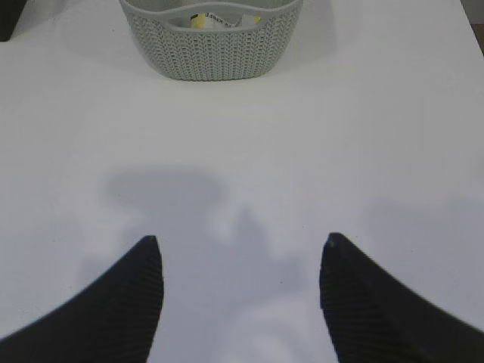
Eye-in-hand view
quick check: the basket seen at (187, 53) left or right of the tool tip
Left.
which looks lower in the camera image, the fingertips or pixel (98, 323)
Pixel (98, 323).
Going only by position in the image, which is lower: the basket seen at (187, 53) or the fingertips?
The fingertips.
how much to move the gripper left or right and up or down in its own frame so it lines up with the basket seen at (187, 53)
Left: 0.040 meters / up: 0.031 meters.
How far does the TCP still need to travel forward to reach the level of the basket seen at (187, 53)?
0.223 meters.
